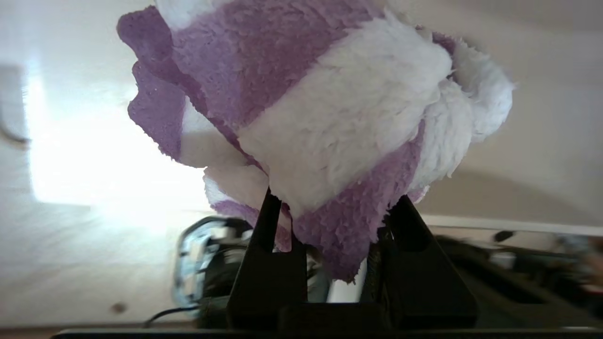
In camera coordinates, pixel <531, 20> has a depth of 17.7 inches.
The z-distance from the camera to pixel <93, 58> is 11.6 inches.
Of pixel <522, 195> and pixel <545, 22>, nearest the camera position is pixel <545, 22>.
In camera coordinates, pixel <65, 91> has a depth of 11.6 inches.
